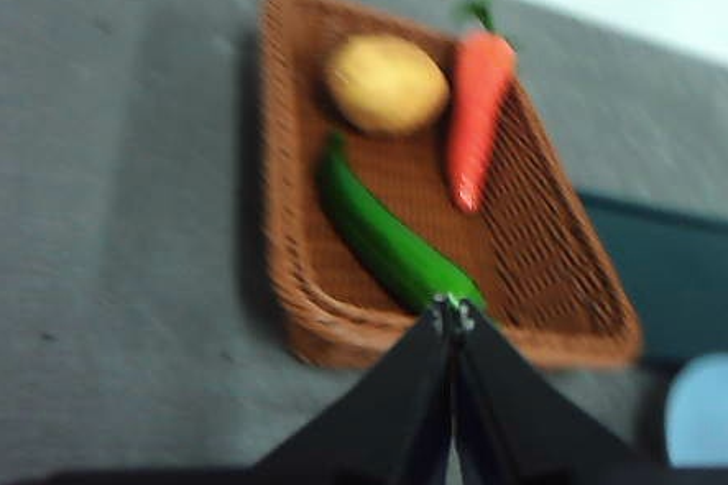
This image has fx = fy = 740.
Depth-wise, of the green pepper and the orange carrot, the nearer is the green pepper.
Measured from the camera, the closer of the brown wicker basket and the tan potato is the brown wicker basket.
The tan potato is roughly 7.7 cm across.
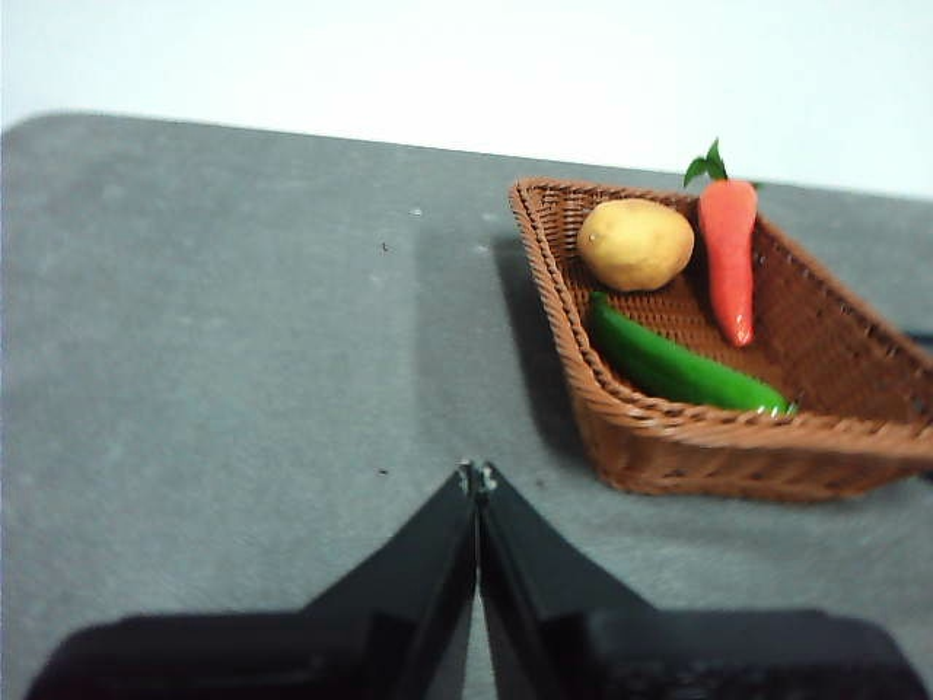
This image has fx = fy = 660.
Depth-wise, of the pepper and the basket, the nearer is the basket.
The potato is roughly 8.0 cm across.
